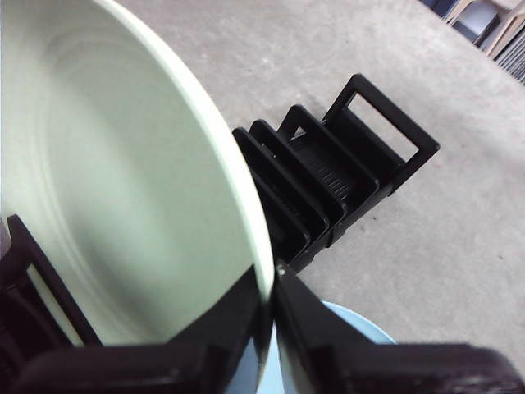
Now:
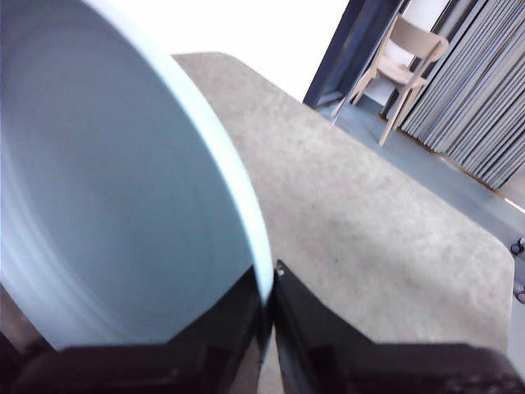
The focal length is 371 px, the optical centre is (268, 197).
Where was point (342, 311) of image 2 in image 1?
[468, 184]
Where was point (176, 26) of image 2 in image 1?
out of view
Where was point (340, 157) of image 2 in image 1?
[463, 60]
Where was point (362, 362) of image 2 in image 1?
on the gripper
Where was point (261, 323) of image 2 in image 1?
on the gripper
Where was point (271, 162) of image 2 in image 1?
[399, 55]
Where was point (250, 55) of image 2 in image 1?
out of view
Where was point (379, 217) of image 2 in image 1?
[500, 119]
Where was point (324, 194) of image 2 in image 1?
[449, 89]
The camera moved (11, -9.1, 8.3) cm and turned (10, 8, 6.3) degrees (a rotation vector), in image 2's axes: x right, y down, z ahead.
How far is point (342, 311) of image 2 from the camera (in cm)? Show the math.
Same point in image 1: (468, 184)
Lens distortion: small
Without the rotation = (468, 184) rotated by (-10, -8, -6.3) degrees = (407, 230)
Parallax in y = 230 - 311 = -81 px
Pixels from centre = 230 - 197 = 33 px
Depth = (focal length * move down - pixels from centre * move ahead) / parallax = (371 * (-9.1) - 33 * 8.3) / (-81) = (-3376.1 - 273.9) / (-81) = -3650 / (-81) = 45.1 cm
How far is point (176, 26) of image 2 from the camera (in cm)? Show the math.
Same point in image 1: out of view, so can't triangulate
Depth by eye ~ 79.2 cm
